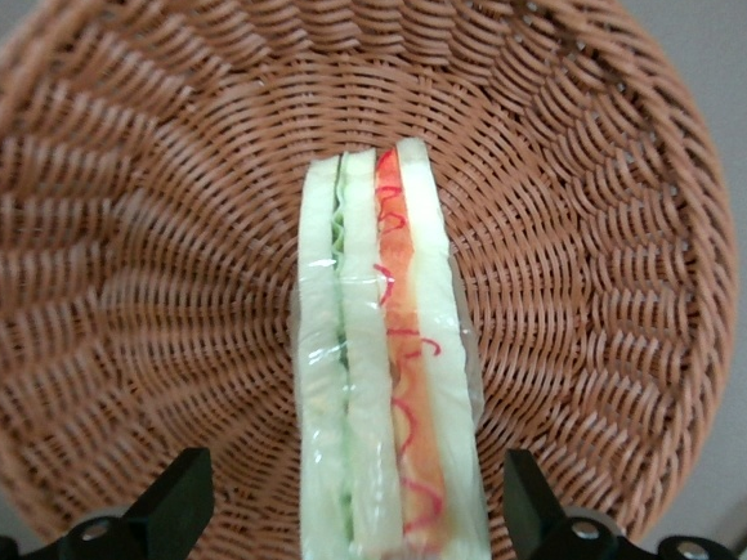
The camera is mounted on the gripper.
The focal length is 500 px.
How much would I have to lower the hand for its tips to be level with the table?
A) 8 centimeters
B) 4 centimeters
A) 8 centimeters
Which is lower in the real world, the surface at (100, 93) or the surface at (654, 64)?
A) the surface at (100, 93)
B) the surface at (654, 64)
A) the surface at (100, 93)
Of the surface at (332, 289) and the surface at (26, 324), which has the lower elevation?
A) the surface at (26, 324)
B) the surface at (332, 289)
A) the surface at (26, 324)
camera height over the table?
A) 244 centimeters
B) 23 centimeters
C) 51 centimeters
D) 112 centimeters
B) 23 centimeters
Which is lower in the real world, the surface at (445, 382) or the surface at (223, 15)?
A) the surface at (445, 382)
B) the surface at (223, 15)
B) the surface at (223, 15)
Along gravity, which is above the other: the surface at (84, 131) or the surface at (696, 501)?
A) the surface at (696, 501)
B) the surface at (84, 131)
B) the surface at (84, 131)
